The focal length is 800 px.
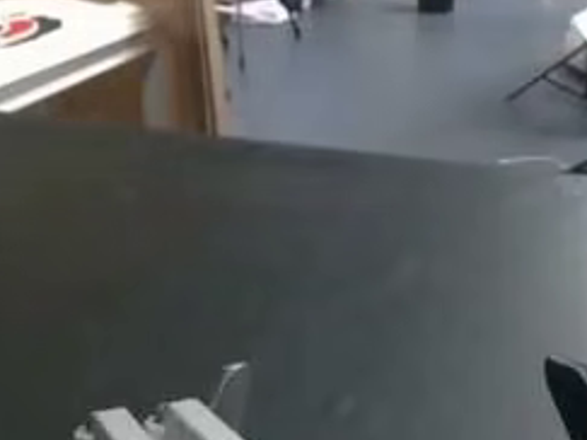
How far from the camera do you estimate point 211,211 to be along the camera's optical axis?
21.87 inches

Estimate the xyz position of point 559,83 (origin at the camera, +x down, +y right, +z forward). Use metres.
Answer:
(-0.625, 1.221, 3.533)

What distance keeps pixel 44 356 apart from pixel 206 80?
0.813 m

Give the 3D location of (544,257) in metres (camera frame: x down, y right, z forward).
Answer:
(0.023, 0.154, 0.477)

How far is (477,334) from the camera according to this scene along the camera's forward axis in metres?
0.410

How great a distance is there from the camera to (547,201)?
546 millimetres

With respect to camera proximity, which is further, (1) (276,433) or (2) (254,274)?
(2) (254,274)

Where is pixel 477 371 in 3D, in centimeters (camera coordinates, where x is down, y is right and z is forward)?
(7.3, 9.0, 38.3)

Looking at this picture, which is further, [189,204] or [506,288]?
[189,204]

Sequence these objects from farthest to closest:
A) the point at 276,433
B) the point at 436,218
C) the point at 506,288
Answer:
the point at 436,218 → the point at 506,288 → the point at 276,433

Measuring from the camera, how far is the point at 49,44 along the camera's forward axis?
1.035m

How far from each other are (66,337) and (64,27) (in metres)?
0.745

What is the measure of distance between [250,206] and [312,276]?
10.6 cm

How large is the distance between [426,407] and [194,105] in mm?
989

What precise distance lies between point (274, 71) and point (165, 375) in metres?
3.597

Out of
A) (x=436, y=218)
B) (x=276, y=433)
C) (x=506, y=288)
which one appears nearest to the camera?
(x=276, y=433)

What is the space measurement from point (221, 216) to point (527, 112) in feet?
9.494

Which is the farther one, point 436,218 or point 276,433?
point 436,218

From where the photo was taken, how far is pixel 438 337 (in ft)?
1.344

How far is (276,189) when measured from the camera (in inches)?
22.84

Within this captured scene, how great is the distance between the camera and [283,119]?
10.600ft

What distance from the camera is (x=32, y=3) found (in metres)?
1.189

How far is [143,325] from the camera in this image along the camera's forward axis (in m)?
0.434
